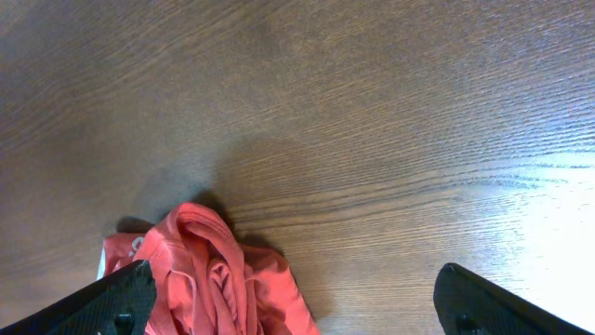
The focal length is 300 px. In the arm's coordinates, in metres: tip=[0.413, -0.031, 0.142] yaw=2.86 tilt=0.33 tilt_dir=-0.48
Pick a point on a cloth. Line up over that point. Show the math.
Cloth: at (228, 292)
Spot straight below the gripper: (360, 145)
Gap right in the image ≈ -0.095 m
Gap up in the image ≈ -0.128 m
Image right, in the arm's axes = (cos(yaw), sin(yaw)) = (cos(2.86), sin(2.86)) = (-0.961, 0.278)
Image up, in the arm's axes = (-sin(yaw), cos(yaw)) = (-0.278, -0.961)
Move = gap right × image right + gap up × image up = -0.095 × (-0.961, 0.278) + (-0.128) × (-0.278, -0.961) = (0.127, 0.097) m
Goal = tip + move = (0.413, -0.031) + (0.127, 0.097) = (0.540, 0.066) m
Distance to move = √(0.127² + 0.097²) = 0.160 m
Lined up to begin with (within 0.02 m)? 0.160 ≥ 0.02, so no
